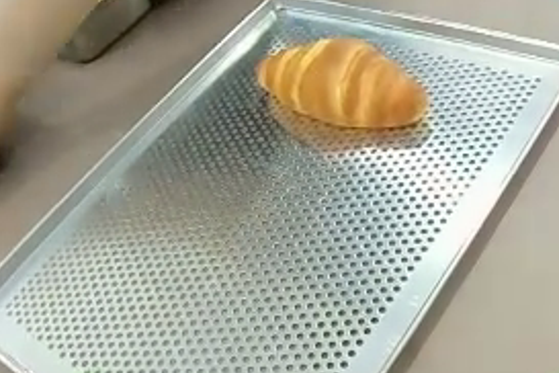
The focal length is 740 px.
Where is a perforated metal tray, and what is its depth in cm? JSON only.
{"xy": [244, 265], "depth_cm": 48.2}
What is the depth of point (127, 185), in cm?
56.8
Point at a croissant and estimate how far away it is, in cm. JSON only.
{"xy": [334, 80], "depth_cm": 51.9}
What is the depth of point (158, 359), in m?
0.447
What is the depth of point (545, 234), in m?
0.437
